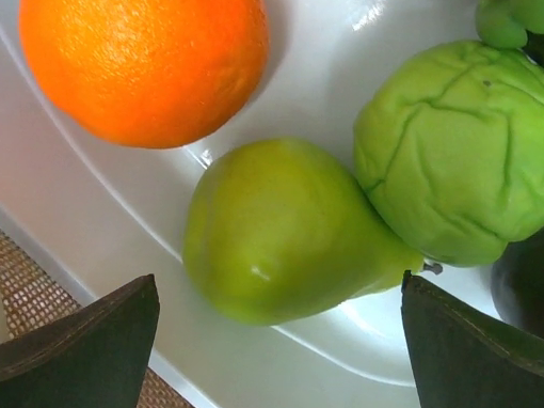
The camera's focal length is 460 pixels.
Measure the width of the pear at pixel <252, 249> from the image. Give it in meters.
0.065
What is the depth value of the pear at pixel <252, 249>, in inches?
5.8
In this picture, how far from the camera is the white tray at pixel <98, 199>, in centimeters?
17.6
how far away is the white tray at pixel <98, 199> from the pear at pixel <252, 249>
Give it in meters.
0.069
